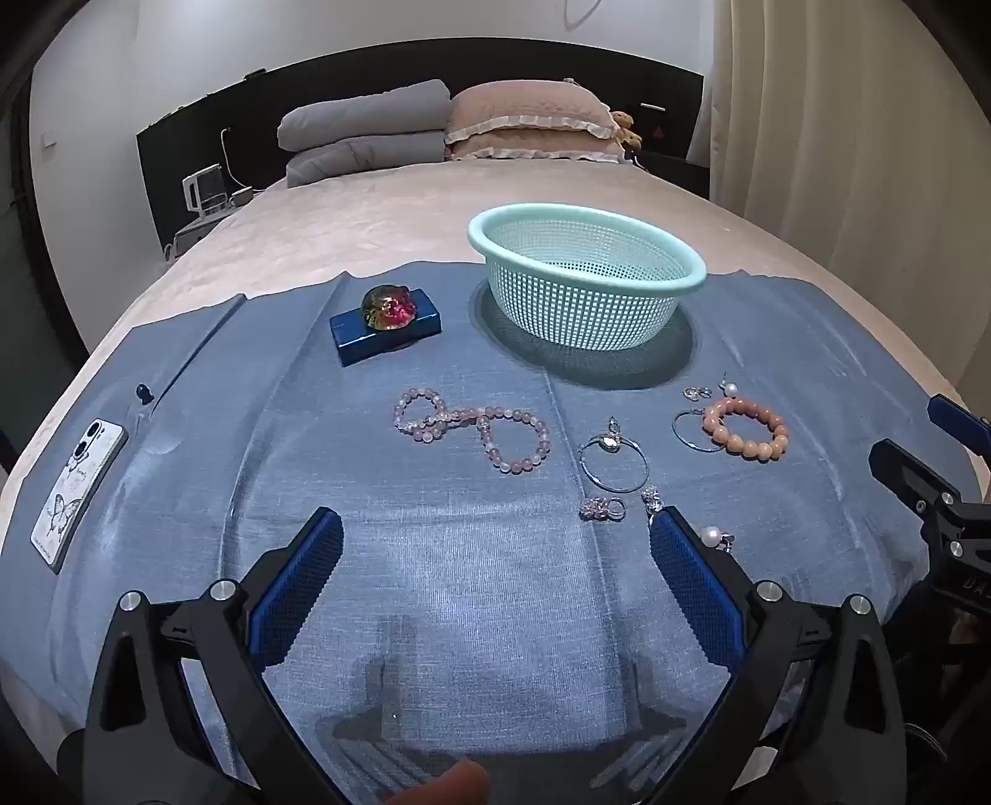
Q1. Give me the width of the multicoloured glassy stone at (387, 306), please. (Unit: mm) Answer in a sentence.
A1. The multicoloured glassy stone at (387, 306) has a width of 43 millimeters.

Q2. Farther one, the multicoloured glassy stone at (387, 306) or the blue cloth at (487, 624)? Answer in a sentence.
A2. Comparing how far the multicoloured glassy stone at (387, 306) and the blue cloth at (487, 624) are from the camera, the farther is the multicoloured glassy stone.

